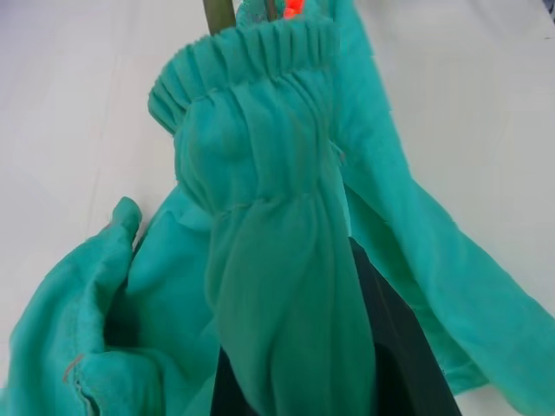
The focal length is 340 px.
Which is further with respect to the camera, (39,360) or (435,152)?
(435,152)

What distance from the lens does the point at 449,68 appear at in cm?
25.5

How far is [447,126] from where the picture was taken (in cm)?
23.7

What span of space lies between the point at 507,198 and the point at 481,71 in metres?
0.104

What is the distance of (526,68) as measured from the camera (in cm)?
24.6

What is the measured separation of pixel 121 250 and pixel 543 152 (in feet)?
0.882

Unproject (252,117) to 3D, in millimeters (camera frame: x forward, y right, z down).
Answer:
(61, -4, -16)

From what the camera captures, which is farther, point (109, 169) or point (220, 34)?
point (109, 169)

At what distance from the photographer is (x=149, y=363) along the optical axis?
0.523ft

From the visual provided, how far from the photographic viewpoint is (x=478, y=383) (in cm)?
16.8

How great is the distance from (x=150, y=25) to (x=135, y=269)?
0.284 m

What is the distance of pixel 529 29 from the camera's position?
26.2cm

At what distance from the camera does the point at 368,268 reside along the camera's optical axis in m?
0.069

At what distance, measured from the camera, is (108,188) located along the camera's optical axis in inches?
10.89

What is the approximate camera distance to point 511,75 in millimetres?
246

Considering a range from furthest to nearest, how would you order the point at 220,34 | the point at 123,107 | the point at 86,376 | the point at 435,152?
1. the point at 123,107
2. the point at 435,152
3. the point at 86,376
4. the point at 220,34

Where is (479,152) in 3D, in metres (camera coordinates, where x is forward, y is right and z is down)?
(0.226, 0.135, -0.039)

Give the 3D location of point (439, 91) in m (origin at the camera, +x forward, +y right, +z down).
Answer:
(0.249, 0.119, -0.087)

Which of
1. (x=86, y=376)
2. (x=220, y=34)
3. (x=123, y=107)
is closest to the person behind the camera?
(x=220, y=34)

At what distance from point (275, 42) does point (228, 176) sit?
0.026 m

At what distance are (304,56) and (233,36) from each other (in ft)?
0.046

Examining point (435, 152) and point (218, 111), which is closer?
point (218, 111)

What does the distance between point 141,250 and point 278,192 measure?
155 millimetres
